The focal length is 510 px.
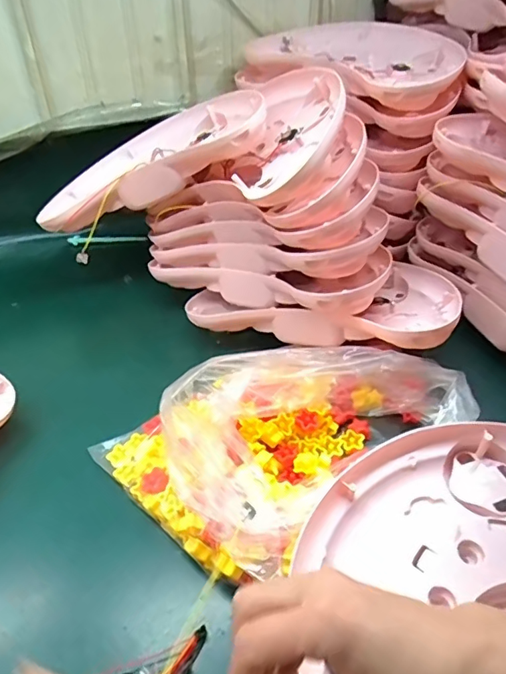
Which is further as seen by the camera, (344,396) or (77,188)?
(77,188)

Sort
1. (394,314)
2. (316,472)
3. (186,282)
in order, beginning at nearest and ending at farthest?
(316,472)
(394,314)
(186,282)

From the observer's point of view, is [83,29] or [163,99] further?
[163,99]

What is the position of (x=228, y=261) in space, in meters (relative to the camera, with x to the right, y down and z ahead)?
(-0.032, -0.098, 0.663)

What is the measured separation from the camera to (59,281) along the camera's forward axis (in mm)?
804

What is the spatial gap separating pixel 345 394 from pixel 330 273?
0.441 ft

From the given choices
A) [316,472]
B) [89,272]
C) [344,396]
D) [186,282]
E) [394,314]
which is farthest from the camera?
[89,272]

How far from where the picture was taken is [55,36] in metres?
0.743

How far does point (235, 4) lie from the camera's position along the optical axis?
2.611ft

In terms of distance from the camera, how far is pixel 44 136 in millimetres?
782

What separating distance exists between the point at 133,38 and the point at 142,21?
0.028 meters

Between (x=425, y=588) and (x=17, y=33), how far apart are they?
844 millimetres

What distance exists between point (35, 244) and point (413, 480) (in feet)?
2.355

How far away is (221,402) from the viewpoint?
1.599 ft

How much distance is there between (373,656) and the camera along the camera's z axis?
24.1cm

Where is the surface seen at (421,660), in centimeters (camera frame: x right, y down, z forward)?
(8.0, 15.4, 24.2)

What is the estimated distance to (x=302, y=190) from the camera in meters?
0.557

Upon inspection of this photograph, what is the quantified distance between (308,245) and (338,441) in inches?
8.32

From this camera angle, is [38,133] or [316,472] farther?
[38,133]

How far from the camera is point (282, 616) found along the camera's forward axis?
0.254 m

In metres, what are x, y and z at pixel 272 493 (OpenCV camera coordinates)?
(0.018, 0.146, 0.474)

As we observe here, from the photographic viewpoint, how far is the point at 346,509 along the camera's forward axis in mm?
442

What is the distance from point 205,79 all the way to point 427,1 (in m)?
0.370
